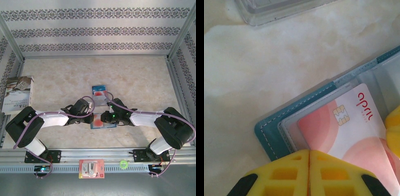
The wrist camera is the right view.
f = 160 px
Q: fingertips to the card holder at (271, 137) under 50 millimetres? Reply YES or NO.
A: YES.
